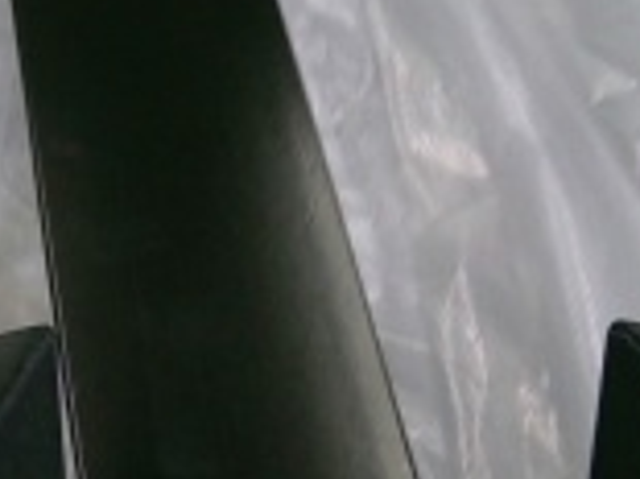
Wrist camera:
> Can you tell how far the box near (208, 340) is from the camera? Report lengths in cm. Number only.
13.4
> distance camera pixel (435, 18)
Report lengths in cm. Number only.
23.4
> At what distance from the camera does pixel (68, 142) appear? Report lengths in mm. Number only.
146
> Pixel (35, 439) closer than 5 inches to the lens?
yes
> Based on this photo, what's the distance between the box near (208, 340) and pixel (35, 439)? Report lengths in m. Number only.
0.050
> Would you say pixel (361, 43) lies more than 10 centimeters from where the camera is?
yes
